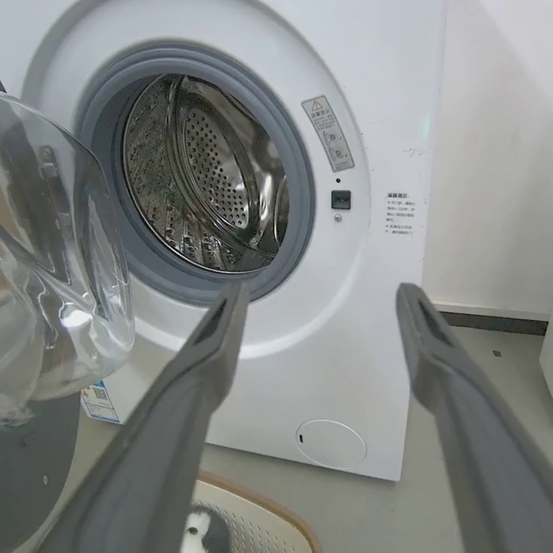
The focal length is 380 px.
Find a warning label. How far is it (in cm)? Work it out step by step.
Position in the image: (318, 106)
Opposite edges: (313, 98), (346, 168)
Size in the image = sqrt((346 - 313)**2 + (168 - 98)**2) = 77 px
Actual size ~ 8.0 cm
Distance = focal length * actual size / size in the image = 380 * 8.0 / 77 = 39.5 cm
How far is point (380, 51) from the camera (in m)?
0.345
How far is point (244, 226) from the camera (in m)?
0.905
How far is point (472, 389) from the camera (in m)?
0.077
